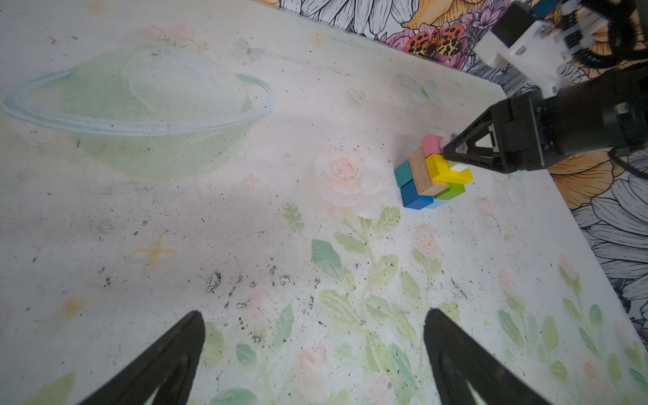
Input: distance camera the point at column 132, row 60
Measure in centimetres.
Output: Estimated at 28.7 centimetres.
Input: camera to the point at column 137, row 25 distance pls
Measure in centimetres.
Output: 31.1 centimetres from the camera.
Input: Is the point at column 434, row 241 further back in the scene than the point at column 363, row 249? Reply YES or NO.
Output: YES.
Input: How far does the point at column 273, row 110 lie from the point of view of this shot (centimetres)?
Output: 33.3 centimetres.
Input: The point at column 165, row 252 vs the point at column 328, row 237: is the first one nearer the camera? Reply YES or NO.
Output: YES.
